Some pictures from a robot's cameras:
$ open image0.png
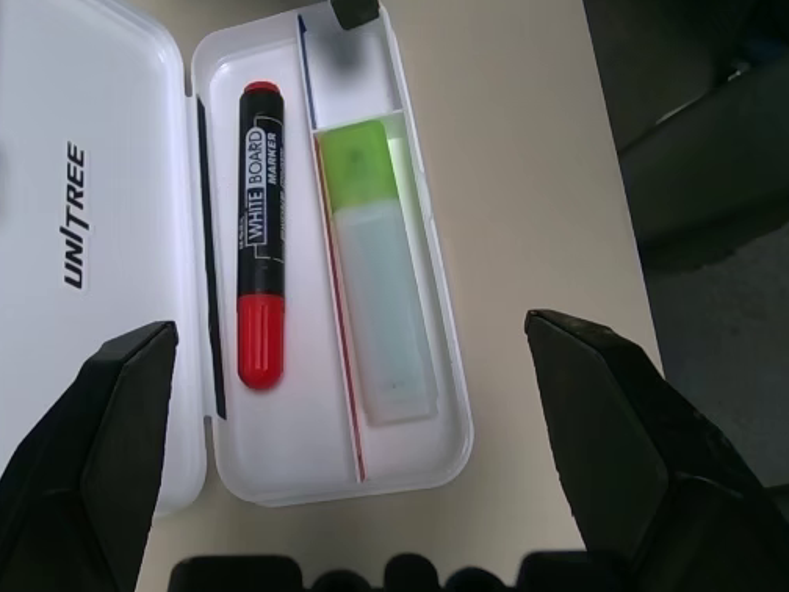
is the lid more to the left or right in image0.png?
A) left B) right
A) left
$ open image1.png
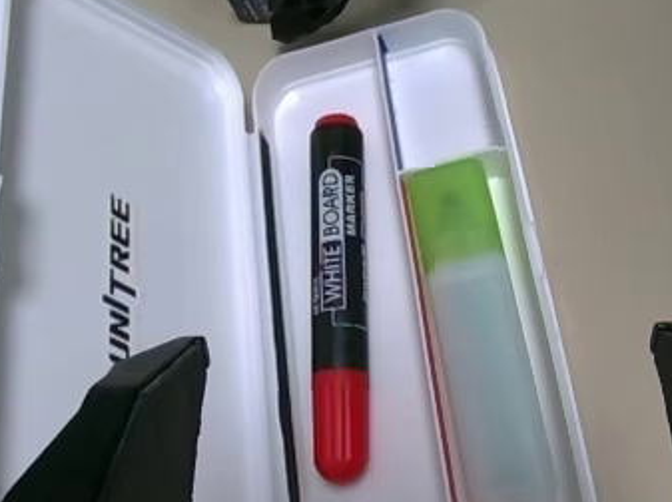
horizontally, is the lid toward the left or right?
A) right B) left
B) left
